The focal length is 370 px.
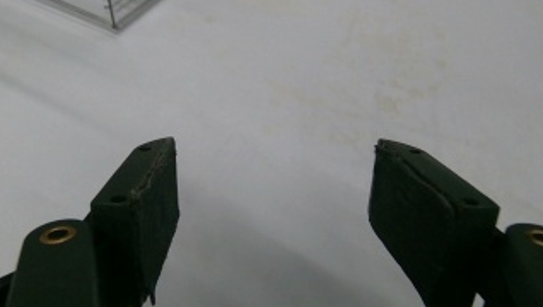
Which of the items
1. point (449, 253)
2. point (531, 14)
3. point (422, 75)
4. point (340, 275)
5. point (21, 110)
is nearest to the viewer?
point (449, 253)

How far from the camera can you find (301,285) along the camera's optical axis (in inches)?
4.85

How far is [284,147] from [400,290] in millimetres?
68

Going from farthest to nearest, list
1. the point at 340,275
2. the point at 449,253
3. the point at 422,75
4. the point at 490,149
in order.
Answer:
the point at 422,75, the point at 490,149, the point at 340,275, the point at 449,253

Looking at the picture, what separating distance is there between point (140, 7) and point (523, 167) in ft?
0.667

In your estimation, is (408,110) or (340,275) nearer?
(340,275)

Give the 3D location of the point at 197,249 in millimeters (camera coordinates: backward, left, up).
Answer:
(-125, 25, -33)

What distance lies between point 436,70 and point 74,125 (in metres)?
0.180

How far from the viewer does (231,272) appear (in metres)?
0.122

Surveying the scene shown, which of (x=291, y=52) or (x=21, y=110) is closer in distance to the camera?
(x=21, y=110)

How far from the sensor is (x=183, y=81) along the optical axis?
0.171 m

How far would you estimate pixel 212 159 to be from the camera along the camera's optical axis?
0.485ft

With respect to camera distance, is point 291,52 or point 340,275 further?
point 291,52

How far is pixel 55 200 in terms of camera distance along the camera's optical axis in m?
0.127

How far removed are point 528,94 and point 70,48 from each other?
23.4 cm

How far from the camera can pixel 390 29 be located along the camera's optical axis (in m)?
0.221

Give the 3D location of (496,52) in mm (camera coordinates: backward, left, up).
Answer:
(-222, -128, 58)

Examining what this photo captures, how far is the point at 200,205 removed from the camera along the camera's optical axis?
0.135m

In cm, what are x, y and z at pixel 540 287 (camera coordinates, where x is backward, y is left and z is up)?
(-5.6, -3.9, -1.9)

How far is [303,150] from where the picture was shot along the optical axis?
0.514ft

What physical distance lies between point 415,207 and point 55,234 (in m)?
0.071

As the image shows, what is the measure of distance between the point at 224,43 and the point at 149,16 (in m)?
0.045

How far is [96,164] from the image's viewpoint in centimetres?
13.8
